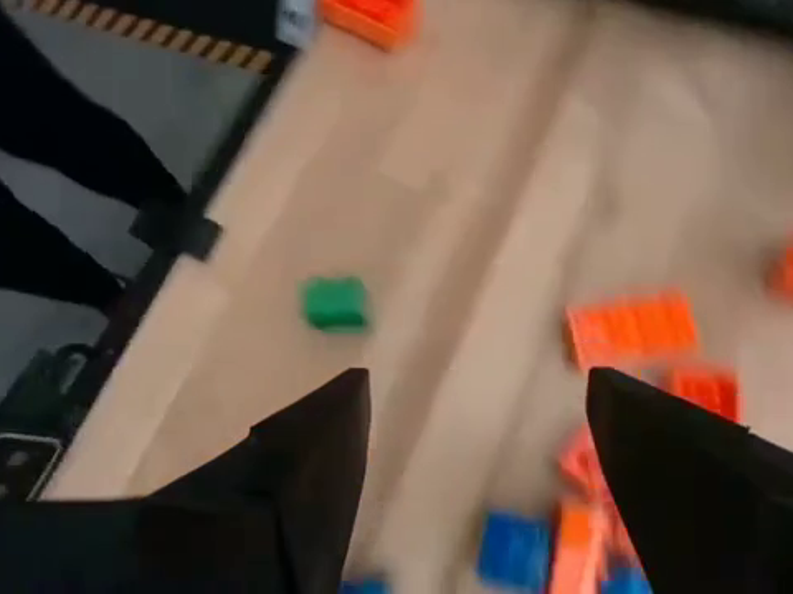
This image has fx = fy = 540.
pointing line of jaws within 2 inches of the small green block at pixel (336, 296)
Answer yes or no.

No

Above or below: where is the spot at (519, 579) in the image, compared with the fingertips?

Below

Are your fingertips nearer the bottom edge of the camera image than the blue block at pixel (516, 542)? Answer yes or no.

No

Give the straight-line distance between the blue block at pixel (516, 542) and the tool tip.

17.0 centimetres

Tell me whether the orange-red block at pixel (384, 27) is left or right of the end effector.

Left

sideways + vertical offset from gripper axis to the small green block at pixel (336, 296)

Left: 6.3 centimetres, down: 4.2 centimetres

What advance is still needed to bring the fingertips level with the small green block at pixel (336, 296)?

17.0 centimetres

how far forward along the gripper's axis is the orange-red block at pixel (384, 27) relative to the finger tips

29.7 centimetres

